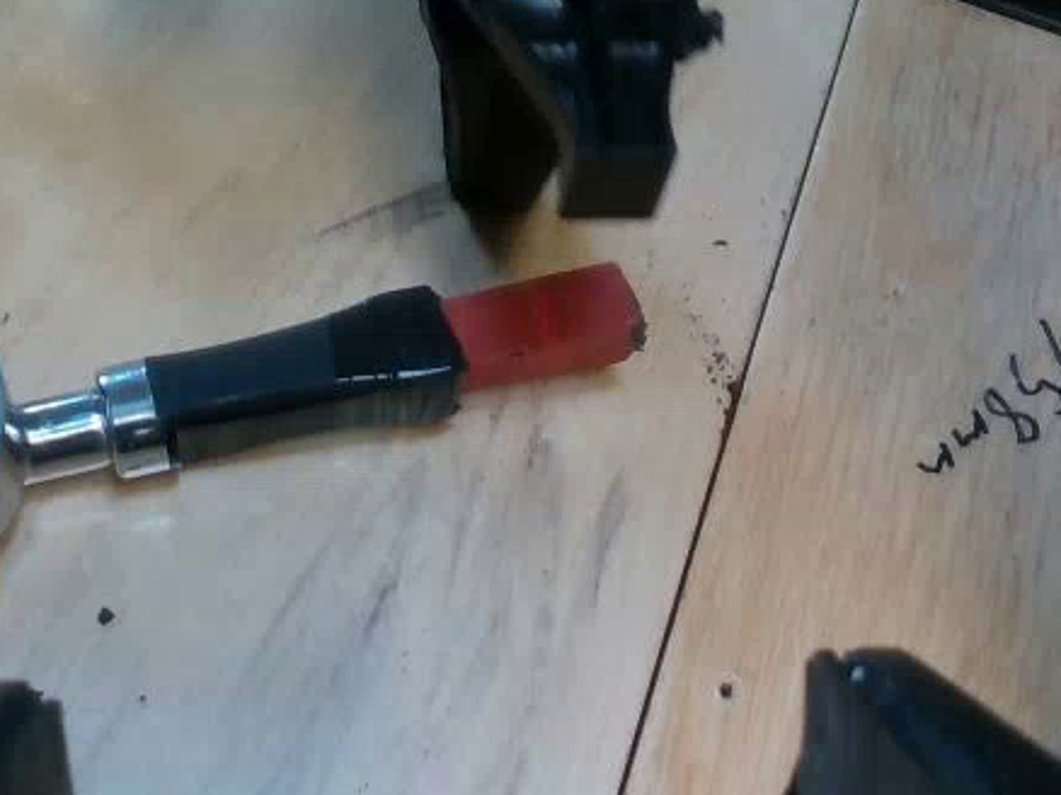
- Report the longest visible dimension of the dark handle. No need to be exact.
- 7 cm
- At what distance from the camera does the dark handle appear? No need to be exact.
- 34 cm
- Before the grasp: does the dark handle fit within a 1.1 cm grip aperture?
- No
